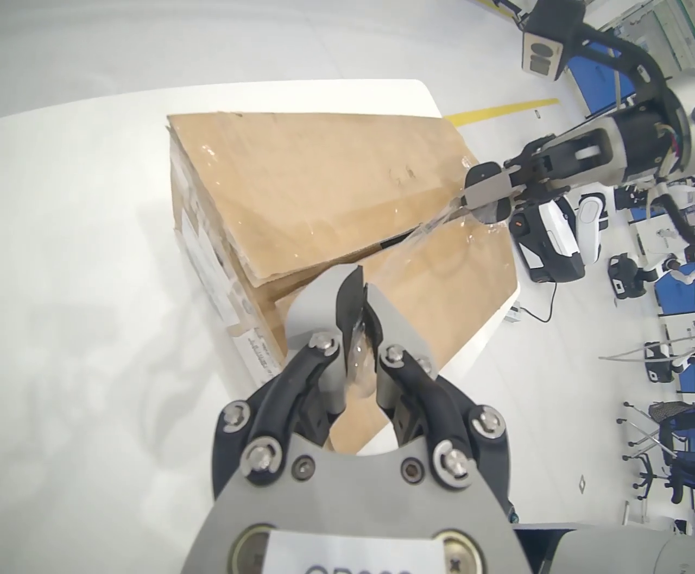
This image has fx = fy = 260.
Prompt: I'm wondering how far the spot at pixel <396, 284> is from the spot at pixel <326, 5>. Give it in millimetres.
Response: 2023 mm

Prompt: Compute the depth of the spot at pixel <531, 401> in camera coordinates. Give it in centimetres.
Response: 167 cm

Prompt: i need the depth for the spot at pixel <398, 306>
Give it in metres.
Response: 0.20 m

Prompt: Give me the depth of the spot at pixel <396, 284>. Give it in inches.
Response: 8 in

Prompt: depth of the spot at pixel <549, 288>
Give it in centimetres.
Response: 219 cm

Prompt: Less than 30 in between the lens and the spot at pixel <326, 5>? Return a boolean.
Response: False

